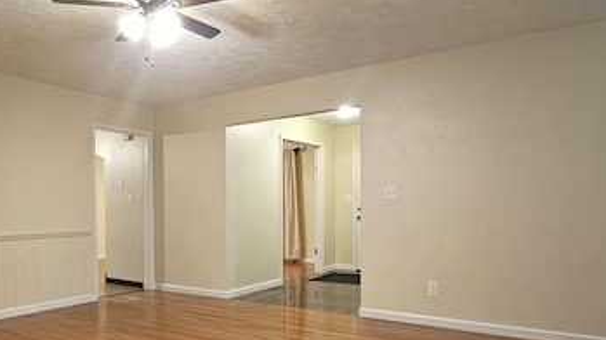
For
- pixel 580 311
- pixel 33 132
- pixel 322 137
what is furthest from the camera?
pixel 322 137

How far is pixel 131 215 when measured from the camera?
6094 mm

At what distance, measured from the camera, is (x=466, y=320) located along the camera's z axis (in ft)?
13.1

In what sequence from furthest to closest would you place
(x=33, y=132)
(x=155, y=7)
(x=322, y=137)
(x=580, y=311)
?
(x=322, y=137)
(x=33, y=132)
(x=580, y=311)
(x=155, y=7)

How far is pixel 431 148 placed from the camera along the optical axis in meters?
4.26

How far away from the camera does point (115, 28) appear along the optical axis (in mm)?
3334

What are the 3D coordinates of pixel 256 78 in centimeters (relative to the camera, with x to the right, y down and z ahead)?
(-53, -94, 486)

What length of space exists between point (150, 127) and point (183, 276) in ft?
6.69

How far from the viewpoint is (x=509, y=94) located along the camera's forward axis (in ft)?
13.1

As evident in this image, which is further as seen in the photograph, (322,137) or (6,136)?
(322,137)

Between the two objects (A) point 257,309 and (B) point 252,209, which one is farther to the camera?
(B) point 252,209

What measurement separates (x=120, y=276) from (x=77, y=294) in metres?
1.43

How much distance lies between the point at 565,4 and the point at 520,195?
4.56ft

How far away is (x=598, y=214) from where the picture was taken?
3.66 metres

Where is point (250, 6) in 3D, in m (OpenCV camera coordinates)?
(-0.38, -1.09, 3.15)

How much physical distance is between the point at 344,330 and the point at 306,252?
14.6ft

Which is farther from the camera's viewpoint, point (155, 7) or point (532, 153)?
point (532, 153)

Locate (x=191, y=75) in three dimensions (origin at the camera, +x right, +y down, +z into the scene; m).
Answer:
(-1.16, -0.95, 4.60)

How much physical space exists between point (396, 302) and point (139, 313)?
2.57 metres

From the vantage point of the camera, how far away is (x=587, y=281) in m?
3.64

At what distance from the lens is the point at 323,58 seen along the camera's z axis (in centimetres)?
429

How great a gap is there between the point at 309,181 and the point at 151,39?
17.0ft

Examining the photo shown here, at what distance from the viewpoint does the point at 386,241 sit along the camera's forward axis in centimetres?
438
